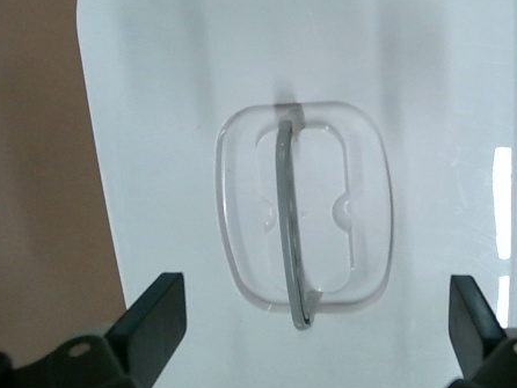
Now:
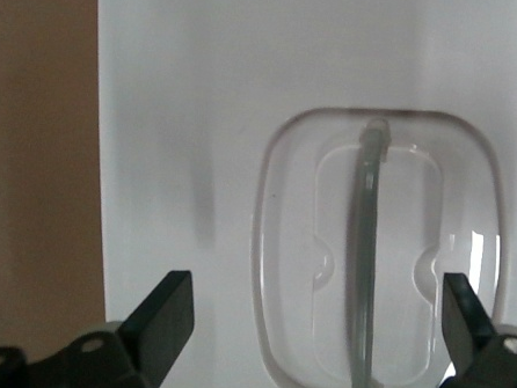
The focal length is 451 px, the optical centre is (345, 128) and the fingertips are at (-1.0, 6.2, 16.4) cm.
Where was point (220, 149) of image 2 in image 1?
[185, 142]
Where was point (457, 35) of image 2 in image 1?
[342, 48]
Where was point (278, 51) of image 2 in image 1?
[218, 68]
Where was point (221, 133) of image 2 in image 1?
[185, 130]
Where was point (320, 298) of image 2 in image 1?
[270, 238]
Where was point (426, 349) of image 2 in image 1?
[347, 265]
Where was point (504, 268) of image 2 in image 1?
[393, 204]
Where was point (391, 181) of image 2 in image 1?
[308, 150]
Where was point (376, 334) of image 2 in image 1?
[309, 258]
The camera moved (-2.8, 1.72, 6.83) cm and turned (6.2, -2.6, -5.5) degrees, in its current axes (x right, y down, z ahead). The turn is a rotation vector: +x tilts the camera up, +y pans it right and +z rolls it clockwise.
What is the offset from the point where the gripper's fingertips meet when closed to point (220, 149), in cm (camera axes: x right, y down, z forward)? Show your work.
In image 1: (185, 142)
Lens distortion: small
With the camera's turn undone = (185, 142) rotated by (-6.2, 2.6, 5.5) degrees = (204, 176)
Disparity in y = 176 - 149 = 27 px
Pixels from centre = 176 - 128 = 48 px
Depth = (focal length * move down - pixels from centre * move ahead) / disparity = (451 * 1.72 - 48 * 6.83) / 27 = (775.72 - 327.84) / 27 = 447.88 / 27 = 16.6 cm
Right of the camera = (x - centre x) * depth / focal length = (220 - 345) * 16.6 / 451 = -4.6 cm
Down from the camera = (y - centre y) * depth / focal length = (149 - 128) * 16.6 / 451 = 0.8 cm
Offset = (right, down, depth) - fingertips = (-4.6, 0.8, 16.6) - (-1.0, 6.2, 16.4) = (-3.6, -5.4, 0.2) cm
Is that point where the fingertips would close? no
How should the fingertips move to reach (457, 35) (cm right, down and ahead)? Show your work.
In image 1: (342, 48)
Lens distortion: small
With the camera's turn undone = (342, 48) rotated by (-6.2, 2.6, 5.5) degrees = (368, 99)
Disparity in x = 368 - 457 = -89 px
Pixels from centre = 368 - 345 = 23 px
Depth = (focal length * move right - pixels from centre * move ahead) / disparity = (451 * (-2.8) - 23 * 6.83) / (-89) = (-1262.8 - 157.09) / (-89) = -1419.89 / (-89) = 16.0 cm
Right of the camera = (x - centre x) * depth / focal length = (457 - 345) * 16.0 / 451 = 4.0 cm
Down from the camera = (y - centre y) * depth / focal length = (35 - 128) * 16.0 / 451 = -3.3 cm
Offset = (right, down, depth) - fingertips = (4.0, -3.3, 16.0) - (-1.0, 6.2, 16.4) = (5.0, -9.5, -0.4) cm
Is that point where the fingertips would close? no
